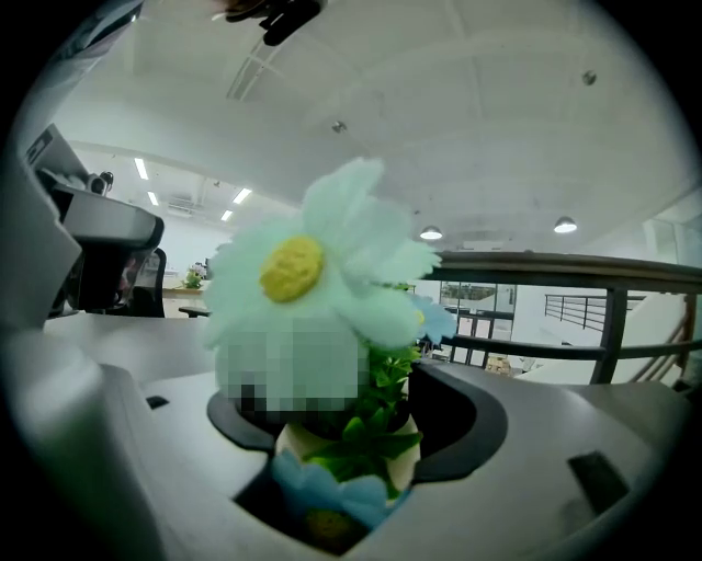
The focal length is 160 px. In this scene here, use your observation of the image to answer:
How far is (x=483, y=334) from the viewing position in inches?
253.63

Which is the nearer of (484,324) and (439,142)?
(439,142)

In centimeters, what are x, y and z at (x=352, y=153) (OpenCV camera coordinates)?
(0.1, -260.3, 304.7)

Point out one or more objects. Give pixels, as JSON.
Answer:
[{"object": "large daisy", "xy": [318, 268]}, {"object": "pot", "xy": [287, 446]}]

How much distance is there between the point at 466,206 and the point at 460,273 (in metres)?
5.250

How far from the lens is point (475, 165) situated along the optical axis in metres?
2.676

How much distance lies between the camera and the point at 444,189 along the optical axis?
3.673m

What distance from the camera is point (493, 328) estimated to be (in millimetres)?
6115

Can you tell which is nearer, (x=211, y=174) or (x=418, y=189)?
(x=211, y=174)

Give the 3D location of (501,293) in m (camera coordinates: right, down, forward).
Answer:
(6.505, 0.750, 5.738)

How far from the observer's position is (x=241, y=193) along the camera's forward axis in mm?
3402

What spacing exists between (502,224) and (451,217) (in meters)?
1.910

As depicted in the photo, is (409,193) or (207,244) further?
(207,244)

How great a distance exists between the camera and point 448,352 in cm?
750.7

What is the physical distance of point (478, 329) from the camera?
6.586m

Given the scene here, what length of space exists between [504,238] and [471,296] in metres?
2.941

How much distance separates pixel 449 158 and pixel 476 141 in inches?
26.41

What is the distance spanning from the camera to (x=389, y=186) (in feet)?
13.218
